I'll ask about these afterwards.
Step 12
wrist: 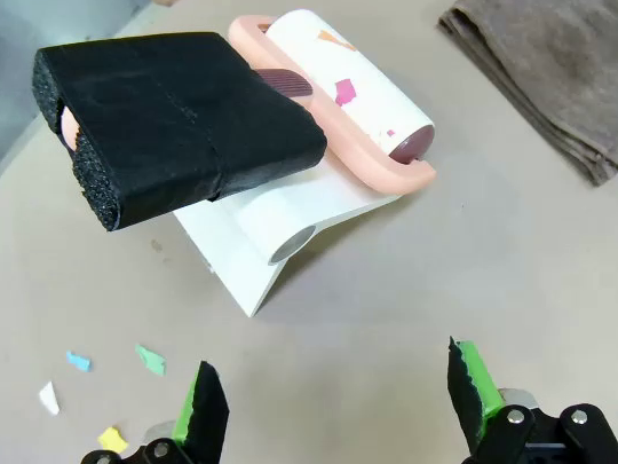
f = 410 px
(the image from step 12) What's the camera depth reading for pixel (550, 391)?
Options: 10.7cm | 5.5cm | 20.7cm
20.7cm
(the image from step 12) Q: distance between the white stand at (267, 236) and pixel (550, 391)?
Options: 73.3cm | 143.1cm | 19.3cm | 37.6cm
19.3cm
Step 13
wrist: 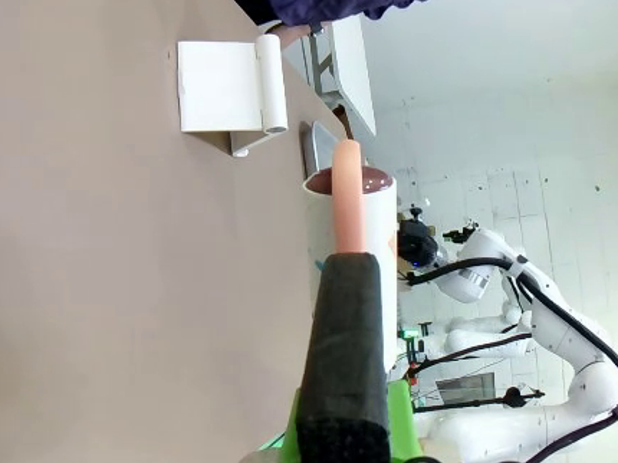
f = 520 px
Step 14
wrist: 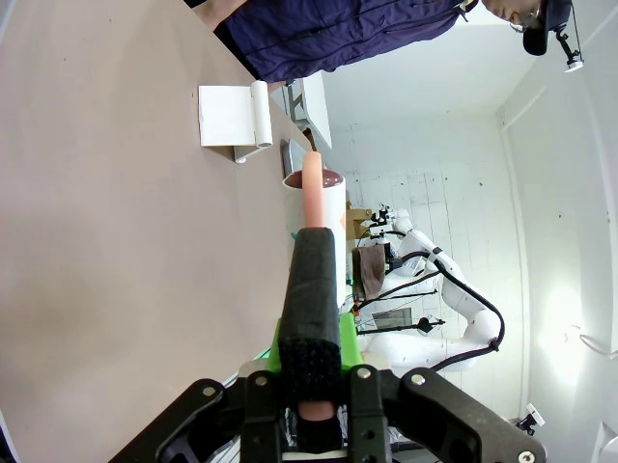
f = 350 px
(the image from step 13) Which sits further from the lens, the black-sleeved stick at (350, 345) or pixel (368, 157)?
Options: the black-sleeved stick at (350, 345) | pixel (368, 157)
pixel (368, 157)
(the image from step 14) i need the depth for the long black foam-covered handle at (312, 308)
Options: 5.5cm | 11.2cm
11.2cm
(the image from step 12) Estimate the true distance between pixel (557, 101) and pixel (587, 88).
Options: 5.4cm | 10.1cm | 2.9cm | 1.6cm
2.9cm
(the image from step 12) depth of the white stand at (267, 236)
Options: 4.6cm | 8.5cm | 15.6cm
15.6cm
